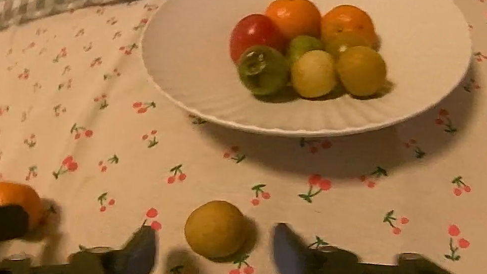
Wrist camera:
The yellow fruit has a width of 2.8 centimeters.
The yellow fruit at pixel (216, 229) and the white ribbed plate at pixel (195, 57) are 12.7 centimeters apart.
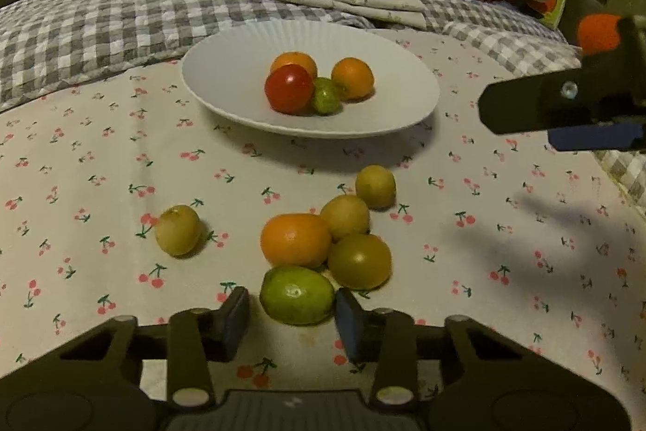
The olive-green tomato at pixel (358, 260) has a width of 3.4 centimeters.
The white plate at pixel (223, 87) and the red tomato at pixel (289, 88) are 5.8 centimeters apart.
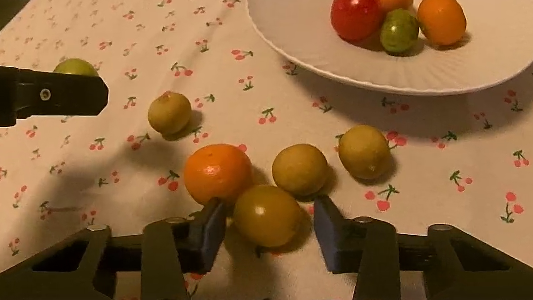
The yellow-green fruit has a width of 2.9 centimeters.
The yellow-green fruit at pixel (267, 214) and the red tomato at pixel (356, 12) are 14.4 centimeters apart.
